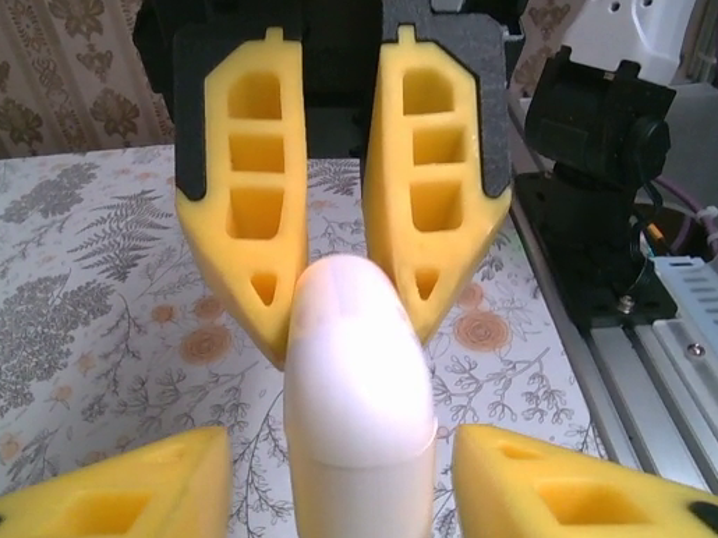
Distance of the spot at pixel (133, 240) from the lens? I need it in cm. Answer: around 51.5cm
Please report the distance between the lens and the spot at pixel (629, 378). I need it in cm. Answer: around 35.7cm
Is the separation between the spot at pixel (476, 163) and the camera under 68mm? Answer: no
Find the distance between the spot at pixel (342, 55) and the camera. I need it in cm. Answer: around 13.7cm
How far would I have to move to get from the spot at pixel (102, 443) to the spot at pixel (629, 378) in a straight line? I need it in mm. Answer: around 341mm
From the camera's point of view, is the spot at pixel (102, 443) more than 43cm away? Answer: no
